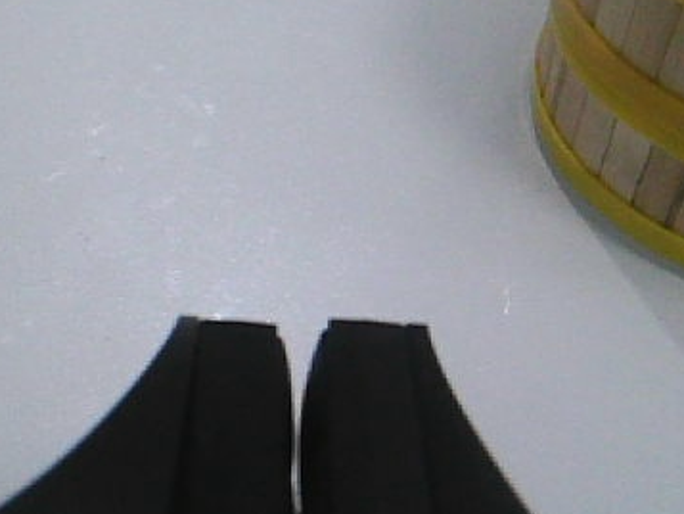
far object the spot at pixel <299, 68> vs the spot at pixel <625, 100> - The spot at pixel <299, 68>
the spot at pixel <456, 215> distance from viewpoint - 0.40 m
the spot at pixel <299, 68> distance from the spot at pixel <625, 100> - 0.17 m
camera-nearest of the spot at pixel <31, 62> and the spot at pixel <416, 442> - The spot at pixel <416, 442>
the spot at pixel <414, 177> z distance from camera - 0.42 m
